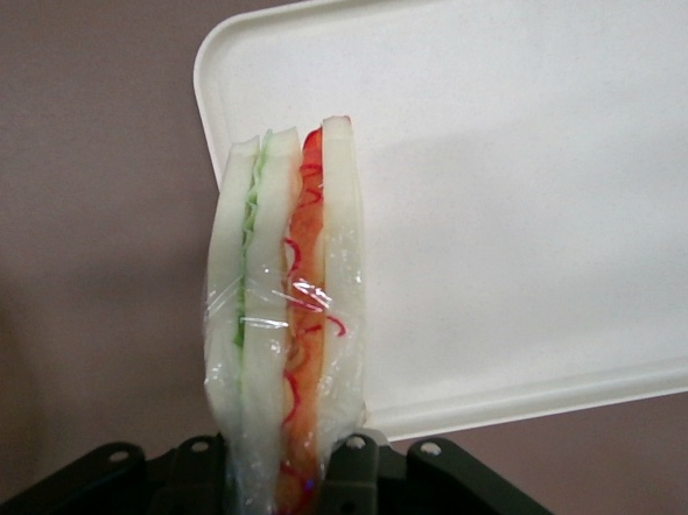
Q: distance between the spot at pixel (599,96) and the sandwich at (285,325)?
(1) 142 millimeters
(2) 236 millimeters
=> 2
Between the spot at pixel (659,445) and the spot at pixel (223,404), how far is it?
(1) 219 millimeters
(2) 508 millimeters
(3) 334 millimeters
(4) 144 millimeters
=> 3
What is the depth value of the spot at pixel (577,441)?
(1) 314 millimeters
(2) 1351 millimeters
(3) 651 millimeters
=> 1
